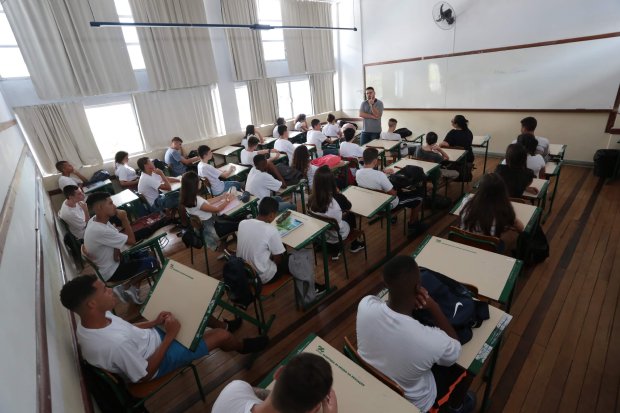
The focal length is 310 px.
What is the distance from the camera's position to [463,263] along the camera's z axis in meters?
2.07

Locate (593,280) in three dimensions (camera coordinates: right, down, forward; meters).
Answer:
(2.68, 0.70, 2.93)

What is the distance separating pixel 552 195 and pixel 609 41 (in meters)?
2.98

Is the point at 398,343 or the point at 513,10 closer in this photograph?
the point at 398,343

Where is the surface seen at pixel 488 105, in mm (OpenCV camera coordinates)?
(3709, -2099, 6457)

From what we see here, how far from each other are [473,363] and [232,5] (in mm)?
7533

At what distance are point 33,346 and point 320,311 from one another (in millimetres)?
2218

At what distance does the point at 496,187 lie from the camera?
2316 mm

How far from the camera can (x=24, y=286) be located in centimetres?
121

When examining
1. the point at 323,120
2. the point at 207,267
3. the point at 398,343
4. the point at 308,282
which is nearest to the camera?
the point at 398,343

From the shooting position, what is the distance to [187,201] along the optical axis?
3.29 meters

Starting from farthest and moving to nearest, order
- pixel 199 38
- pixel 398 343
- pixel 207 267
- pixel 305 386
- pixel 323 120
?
1. pixel 323 120
2. pixel 199 38
3. pixel 207 267
4. pixel 398 343
5. pixel 305 386

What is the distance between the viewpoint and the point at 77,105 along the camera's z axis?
534 centimetres

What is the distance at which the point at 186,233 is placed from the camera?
3.68 m

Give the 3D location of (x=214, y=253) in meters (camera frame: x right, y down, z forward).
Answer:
(-1.27, 0.62, 4.13)

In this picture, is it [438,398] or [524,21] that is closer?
[438,398]

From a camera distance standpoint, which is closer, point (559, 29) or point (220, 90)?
point (559, 29)

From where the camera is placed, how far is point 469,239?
91.7 inches

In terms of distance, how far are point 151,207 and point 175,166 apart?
5.08ft

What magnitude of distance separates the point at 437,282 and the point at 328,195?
4.74 feet

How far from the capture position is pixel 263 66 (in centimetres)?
737

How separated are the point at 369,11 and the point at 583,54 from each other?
469 centimetres

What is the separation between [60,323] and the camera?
1601 millimetres
